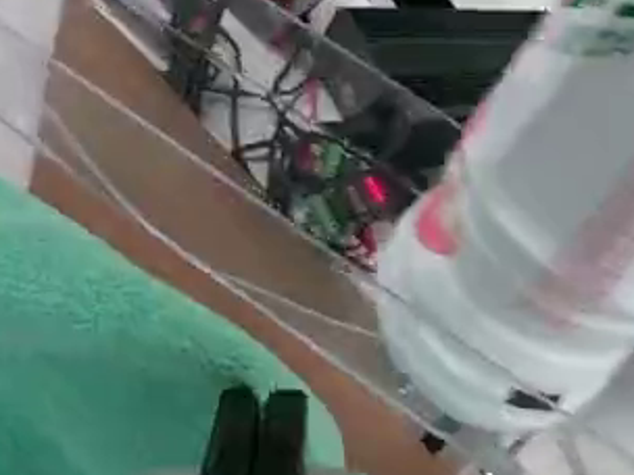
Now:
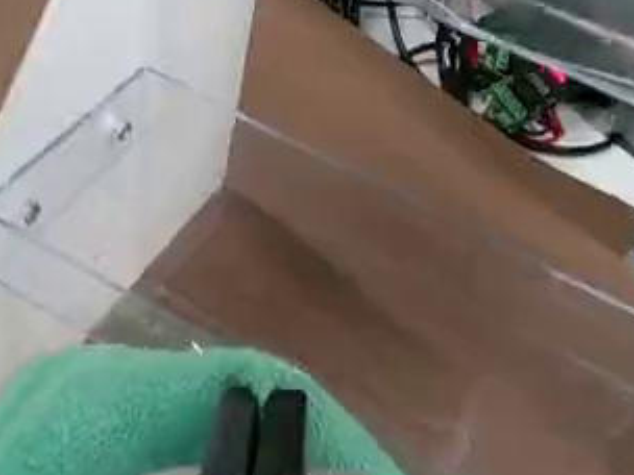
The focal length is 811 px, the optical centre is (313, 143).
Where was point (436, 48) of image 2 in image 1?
[271, 147]
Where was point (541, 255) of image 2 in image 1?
[314, 378]
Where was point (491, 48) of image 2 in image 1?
[322, 155]
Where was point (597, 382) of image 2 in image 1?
out of view
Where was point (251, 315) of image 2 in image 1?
hidden
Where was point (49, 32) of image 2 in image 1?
out of view
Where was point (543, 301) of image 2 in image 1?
hidden
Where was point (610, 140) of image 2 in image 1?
hidden
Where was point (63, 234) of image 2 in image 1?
out of view
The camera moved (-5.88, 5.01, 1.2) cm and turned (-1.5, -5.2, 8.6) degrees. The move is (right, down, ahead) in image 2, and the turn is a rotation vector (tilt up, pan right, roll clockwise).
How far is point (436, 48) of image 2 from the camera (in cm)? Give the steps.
Same point in image 1: (271, 147)
Lens distortion: small
Without the rotation = (271, 147) rotated by (1.5, 5.2, -8.6) degrees = (344, 127)
Parallax in x = 344 - 436 = -92 px
Pixels from centre = 344 - 313 = 31 px
Depth = (focal length · move right - pixels from centre · move ahead) / parallax = (811 · (-5.88) - 31 · 1.2) / (-92) = (-4768.68 - 37.2) / (-92) = -4805.88 / (-92) = 52.2 cm
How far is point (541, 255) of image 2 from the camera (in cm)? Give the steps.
Same point in image 1: (314, 378)
Lens distortion: small
Without the rotation = (314, 378) rotated by (1.5, 5.2, -8.6) degrees = (421, 348)
Parallax in x = 421 - 541 = -120 px
Pixels from centre = 421 - 313 = 108 px
Depth = (focal length · move right - pixels from centre · move ahead) / parallax = (811 · (-5.88) - 108 · 1.2) / (-120) = (-4768.68 - 129.6) / (-120) = -4898.28 / (-120) = 40.8 cm
